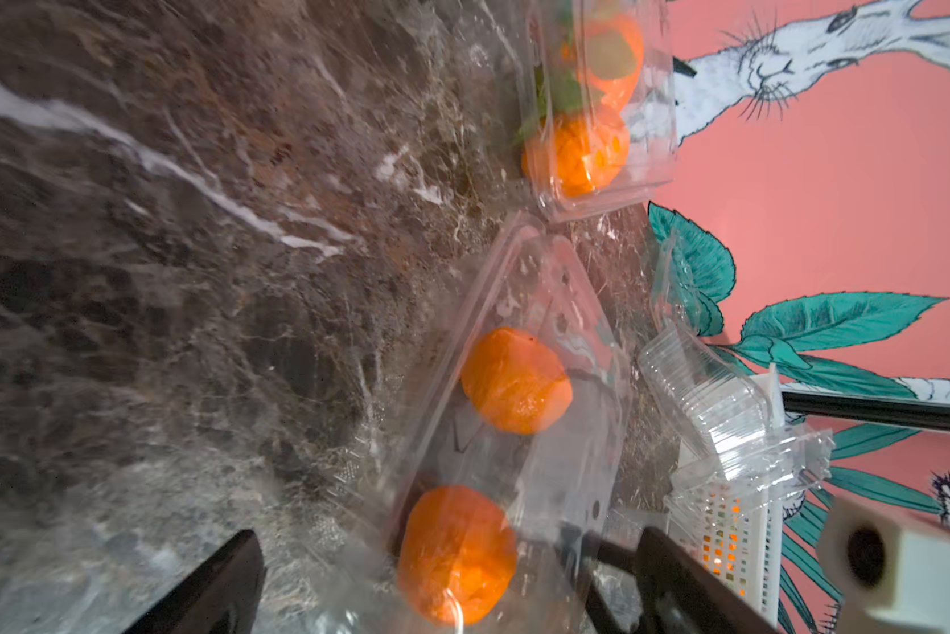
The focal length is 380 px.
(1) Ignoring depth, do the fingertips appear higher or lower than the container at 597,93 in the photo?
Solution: Lower.
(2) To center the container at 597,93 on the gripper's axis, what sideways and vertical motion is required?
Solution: 9 centimeters to the right, 10 centimeters up.
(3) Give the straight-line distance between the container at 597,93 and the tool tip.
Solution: Roughly 24 centimeters.
